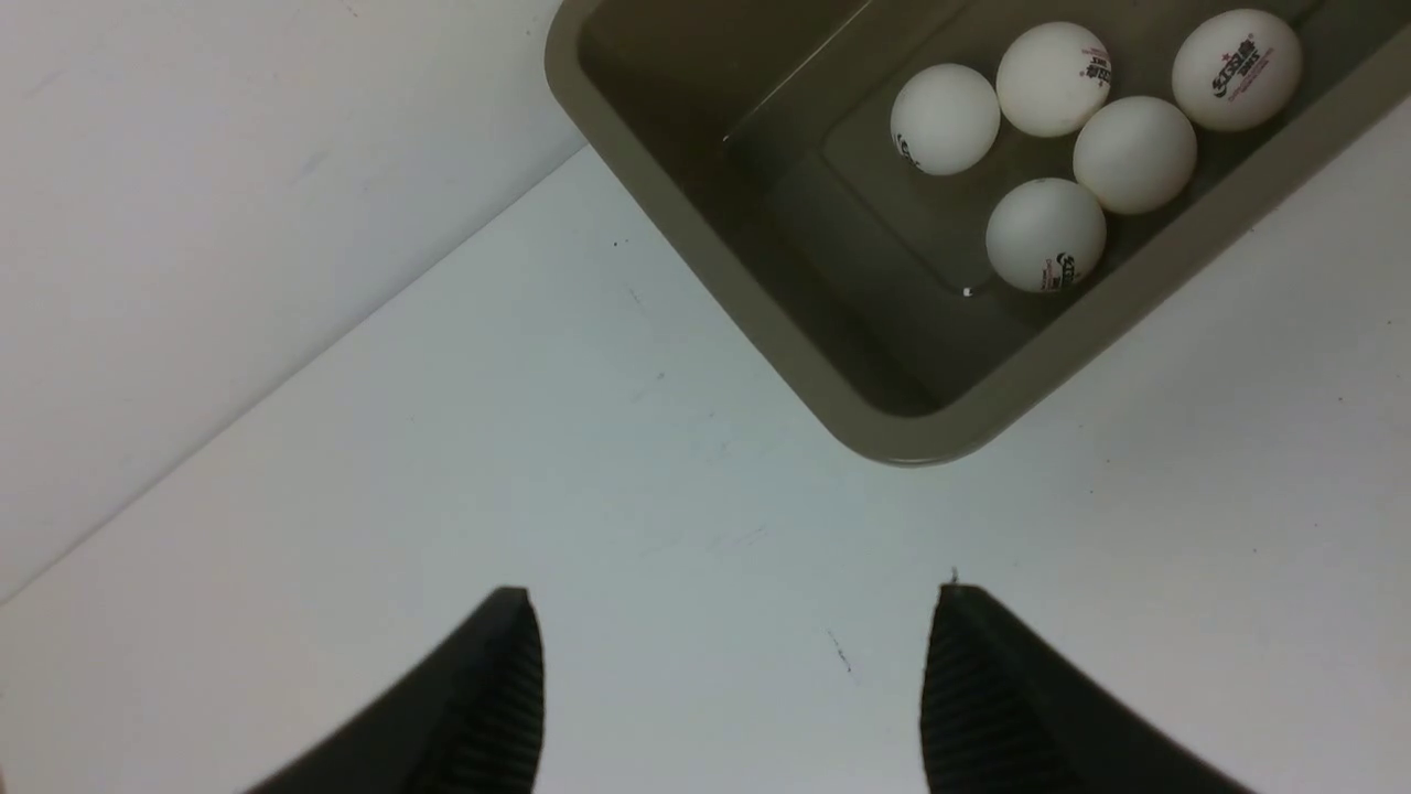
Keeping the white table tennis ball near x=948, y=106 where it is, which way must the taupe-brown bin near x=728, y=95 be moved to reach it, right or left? right
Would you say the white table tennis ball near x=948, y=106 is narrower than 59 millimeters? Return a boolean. true
